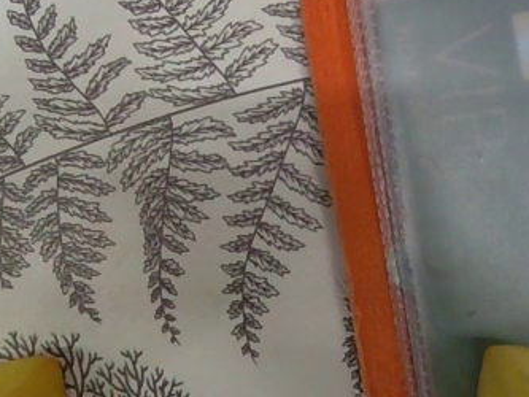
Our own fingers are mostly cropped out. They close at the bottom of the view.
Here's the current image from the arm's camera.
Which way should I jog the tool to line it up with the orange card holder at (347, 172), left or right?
Right
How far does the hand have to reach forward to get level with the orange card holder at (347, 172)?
1.9 centimeters
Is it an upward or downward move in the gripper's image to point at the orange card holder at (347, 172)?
Up
